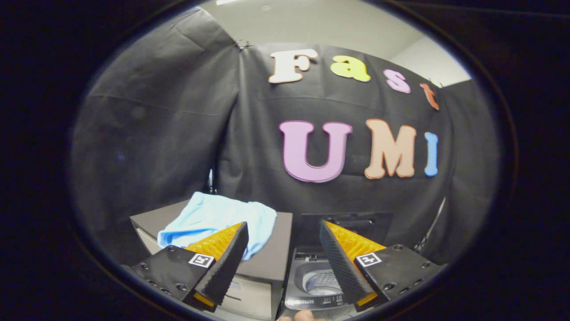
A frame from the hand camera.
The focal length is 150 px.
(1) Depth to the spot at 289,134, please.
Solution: It's roughly 63.4 centimetres from the lens.
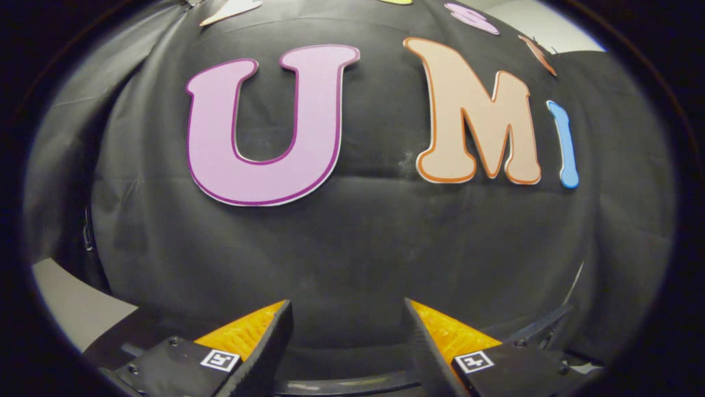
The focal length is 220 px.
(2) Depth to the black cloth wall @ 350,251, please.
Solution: It's roughly 32.4 centimetres from the lens.
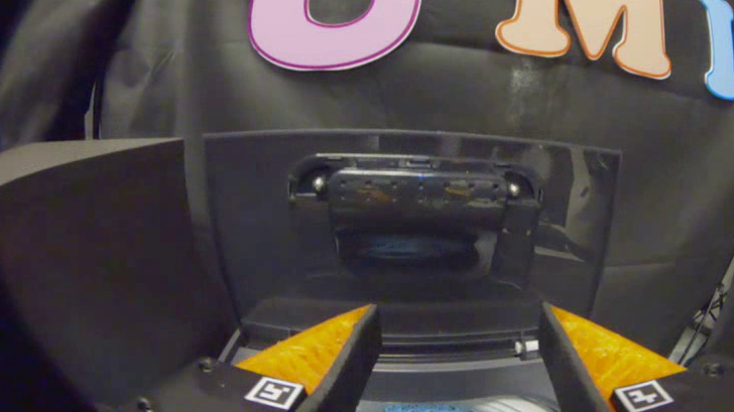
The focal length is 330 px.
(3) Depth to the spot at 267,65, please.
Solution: It's roughly 42.9 centimetres from the lens.
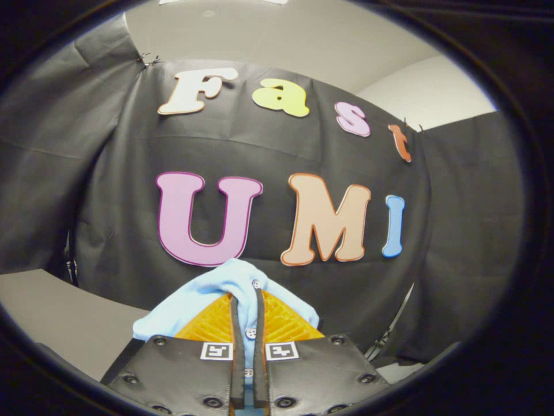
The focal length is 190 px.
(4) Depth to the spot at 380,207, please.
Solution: It's roughly 65.5 centimetres from the lens.
